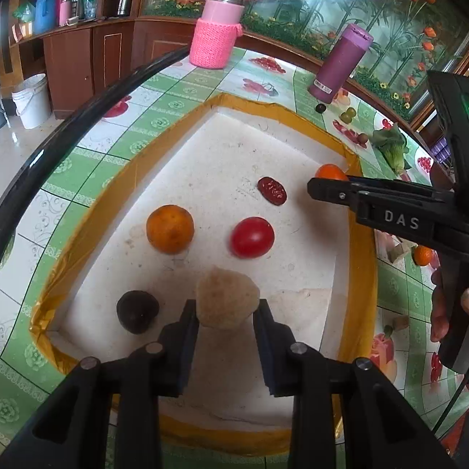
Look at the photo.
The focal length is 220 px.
Input: On a slide of this picture viewed from its reverse side, which way from the red tomato at column 253, row 235 is the large orange at column 169, row 225, left or right?
Output: Right
Input: Counting sideways only, which of the large orange at column 169, row 225 or the red tomato at column 253, row 235 sits farther from the left side of the frame?
Output: The red tomato
